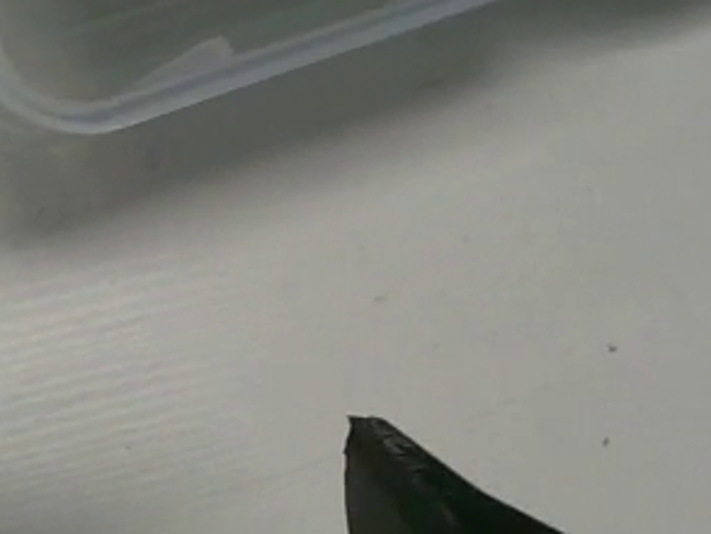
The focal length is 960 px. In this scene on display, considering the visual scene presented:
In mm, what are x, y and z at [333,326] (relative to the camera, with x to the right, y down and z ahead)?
(-8, 20, 324)

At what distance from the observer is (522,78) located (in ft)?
1.18

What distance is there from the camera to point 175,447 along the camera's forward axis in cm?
29.8

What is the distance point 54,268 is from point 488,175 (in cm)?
15.7

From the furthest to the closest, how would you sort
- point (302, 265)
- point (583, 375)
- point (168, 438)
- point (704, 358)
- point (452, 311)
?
point (704, 358), point (583, 375), point (452, 311), point (302, 265), point (168, 438)

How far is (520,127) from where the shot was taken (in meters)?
0.36

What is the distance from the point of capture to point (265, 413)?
312mm

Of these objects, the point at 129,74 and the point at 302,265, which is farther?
the point at 302,265

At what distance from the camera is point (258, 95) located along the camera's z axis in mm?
312

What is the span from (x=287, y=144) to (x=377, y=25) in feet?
0.35

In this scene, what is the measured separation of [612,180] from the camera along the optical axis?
0.38 meters

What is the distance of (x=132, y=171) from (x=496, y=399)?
15.4 cm

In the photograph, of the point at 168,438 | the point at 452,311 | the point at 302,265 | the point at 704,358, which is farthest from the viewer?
the point at 704,358

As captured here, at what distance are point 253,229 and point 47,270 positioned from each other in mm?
69

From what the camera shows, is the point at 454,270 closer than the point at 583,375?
Yes

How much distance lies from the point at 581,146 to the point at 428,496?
28.0cm

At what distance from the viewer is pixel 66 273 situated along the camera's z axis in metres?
0.28

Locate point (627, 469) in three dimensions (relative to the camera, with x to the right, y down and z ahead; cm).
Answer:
(10.1, 7.7, 38.0)

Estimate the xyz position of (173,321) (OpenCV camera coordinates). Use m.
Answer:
(-0.058, 0.017, 0.298)

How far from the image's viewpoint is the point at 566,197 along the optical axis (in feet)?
1.20

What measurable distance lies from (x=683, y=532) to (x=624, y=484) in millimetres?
35

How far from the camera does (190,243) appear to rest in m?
0.30
